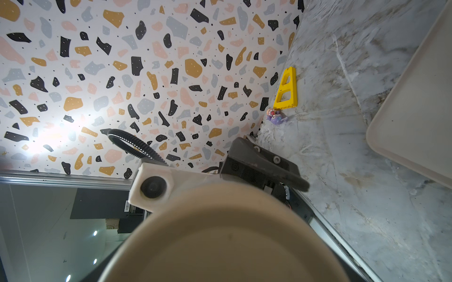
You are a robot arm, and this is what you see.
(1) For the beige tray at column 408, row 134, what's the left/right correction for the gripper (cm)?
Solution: Laterally, the beige tray at column 408, row 134 lies away from the gripper tips by 28.8 centimeters right.
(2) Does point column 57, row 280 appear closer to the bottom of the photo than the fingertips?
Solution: Yes.
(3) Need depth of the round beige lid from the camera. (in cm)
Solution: The depth at the round beige lid is 5.4 centimeters.
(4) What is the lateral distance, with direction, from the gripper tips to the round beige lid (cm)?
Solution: Taken left-right from the claw, the round beige lid is located 1.2 centimeters right.
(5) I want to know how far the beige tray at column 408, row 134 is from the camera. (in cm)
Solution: Relative to the camera, the beige tray at column 408, row 134 sits at a depth of 24.5 centimeters.
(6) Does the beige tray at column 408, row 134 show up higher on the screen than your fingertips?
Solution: Yes.
